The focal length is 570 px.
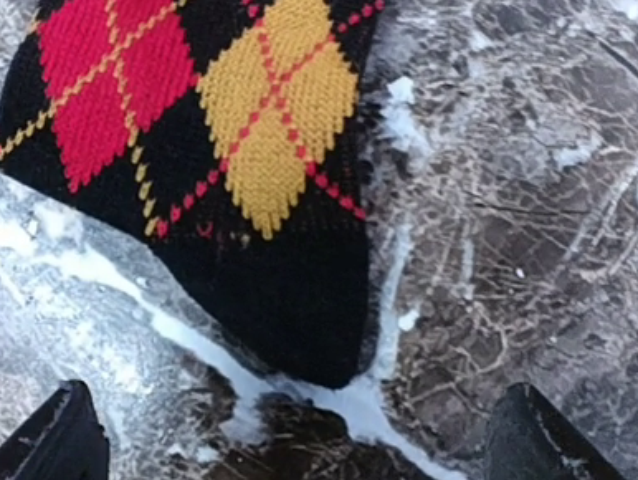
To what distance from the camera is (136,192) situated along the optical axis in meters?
0.113

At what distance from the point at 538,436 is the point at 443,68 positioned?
9.4 cm

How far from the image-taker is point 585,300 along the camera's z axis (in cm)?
13.4

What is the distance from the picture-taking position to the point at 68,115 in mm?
110

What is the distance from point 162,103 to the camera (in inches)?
4.41

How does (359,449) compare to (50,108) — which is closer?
(50,108)

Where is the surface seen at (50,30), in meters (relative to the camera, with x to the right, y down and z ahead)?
(-0.059, -0.046, 0.109)

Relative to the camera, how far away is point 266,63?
115 mm

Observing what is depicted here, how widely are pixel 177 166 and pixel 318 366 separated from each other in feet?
0.179

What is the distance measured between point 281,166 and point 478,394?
0.239 ft

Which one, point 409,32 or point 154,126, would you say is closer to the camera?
point 154,126

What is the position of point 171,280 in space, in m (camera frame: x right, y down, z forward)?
(-0.034, 0.009, 0.128)

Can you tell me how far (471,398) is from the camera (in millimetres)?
132

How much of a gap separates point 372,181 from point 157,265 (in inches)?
2.11

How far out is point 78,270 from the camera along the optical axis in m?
0.126

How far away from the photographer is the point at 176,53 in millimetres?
113

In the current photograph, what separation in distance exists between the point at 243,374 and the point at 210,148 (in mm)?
53

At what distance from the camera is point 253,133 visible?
0.114 metres

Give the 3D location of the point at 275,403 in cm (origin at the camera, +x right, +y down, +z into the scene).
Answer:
(-1.0, 3.8, 12.9)

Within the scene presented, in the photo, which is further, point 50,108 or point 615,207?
point 615,207

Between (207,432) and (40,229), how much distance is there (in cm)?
6.3
